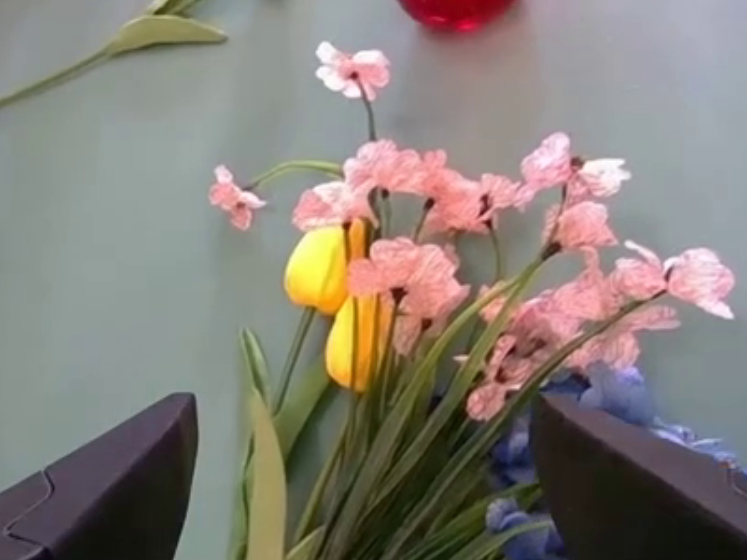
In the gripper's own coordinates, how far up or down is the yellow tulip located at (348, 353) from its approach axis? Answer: 1.5 in down
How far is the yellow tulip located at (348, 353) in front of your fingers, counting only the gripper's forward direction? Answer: ~4.7 in
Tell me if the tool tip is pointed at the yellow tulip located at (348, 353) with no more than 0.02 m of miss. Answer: No
